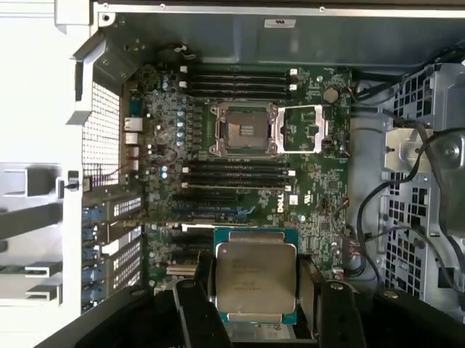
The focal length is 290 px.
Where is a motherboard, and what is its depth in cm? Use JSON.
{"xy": [243, 144], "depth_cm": 39.9}
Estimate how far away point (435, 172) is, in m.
0.289
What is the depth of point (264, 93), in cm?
39.6
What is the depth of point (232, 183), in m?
0.401
